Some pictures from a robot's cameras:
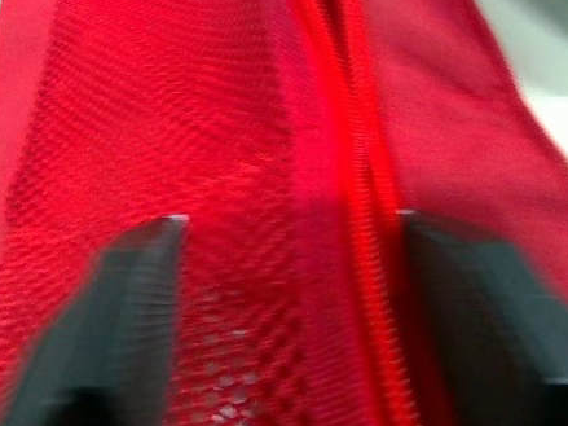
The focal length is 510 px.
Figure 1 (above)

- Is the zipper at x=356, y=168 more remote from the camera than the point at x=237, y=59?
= no
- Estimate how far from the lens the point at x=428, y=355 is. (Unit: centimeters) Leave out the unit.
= 8.1
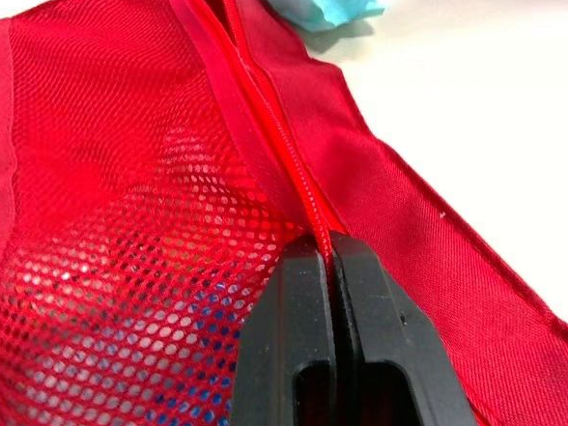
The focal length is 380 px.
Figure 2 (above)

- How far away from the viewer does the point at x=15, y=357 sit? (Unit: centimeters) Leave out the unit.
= 10.7
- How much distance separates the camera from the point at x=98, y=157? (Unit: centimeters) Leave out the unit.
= 14.1
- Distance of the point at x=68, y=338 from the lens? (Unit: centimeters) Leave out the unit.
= 10.8
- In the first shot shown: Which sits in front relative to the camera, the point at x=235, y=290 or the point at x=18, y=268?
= point at x=235, y=290
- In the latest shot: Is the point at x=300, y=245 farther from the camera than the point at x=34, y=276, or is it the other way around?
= point at x=34, y=276
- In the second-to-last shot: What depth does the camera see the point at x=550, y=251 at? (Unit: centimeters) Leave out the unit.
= 9.4
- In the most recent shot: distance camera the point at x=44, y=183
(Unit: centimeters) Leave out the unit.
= 13.8
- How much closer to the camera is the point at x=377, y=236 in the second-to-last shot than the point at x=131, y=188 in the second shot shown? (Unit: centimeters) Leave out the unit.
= 3.7
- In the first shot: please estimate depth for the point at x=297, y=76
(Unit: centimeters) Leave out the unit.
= 11.2
